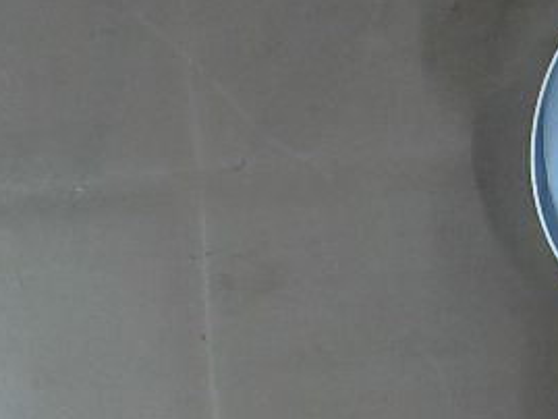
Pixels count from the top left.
Say the depth of the spot at 554,32. No need to be exact.
about 18 in
does the spot at 554,330 exceed 11 in in distance from the camera
yep
I want to know how far the spot at 241,328 is from the camera. No need to be exact.
about 17 in
How far back from the lens is the spot at 94,274? No need to be exact.
about 17 in
How far from the spot at 94,274 is the spot at 453,231? No need to be exact.
about 6 in
